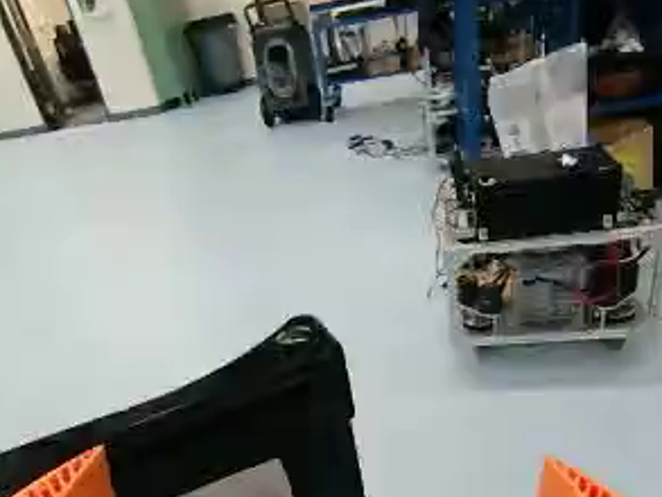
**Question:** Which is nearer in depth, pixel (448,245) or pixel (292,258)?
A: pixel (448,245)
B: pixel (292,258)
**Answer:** A: pixel (448,245)

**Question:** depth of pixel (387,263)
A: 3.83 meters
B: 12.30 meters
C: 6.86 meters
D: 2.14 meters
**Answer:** D: 2.14 meters

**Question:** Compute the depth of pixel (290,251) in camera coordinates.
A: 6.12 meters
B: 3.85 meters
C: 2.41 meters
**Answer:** C: 2.41 meters

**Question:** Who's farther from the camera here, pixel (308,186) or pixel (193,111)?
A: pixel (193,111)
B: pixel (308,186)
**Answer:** A: pixel (193,111)

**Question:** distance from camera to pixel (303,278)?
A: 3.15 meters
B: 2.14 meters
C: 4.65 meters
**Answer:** B: 2.14 meters

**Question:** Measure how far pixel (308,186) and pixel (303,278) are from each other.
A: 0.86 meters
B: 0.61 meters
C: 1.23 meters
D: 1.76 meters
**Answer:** C: 1.23 meters

